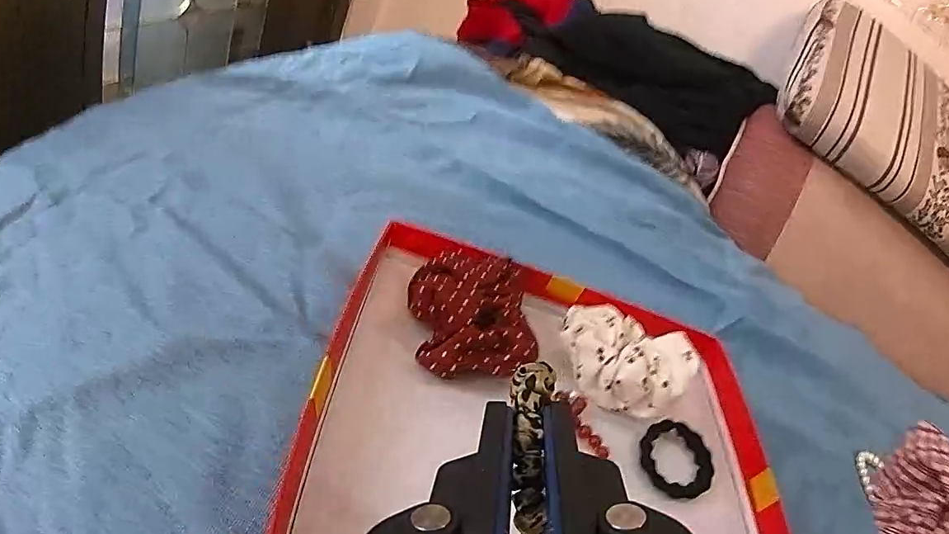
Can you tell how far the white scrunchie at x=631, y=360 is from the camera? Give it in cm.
It's about 28.6 centimeters away.
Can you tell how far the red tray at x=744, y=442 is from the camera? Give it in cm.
It's about 31.2 centimeters away.
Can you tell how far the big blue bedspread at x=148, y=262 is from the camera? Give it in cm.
It's about 23.6 centimeters away.
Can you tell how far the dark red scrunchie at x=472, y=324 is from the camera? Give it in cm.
It's about 27.2 centimeters away.
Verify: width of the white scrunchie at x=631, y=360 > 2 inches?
yes
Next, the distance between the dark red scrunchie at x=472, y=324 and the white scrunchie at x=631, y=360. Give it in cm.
About 9.3 centimeters, straight-line.
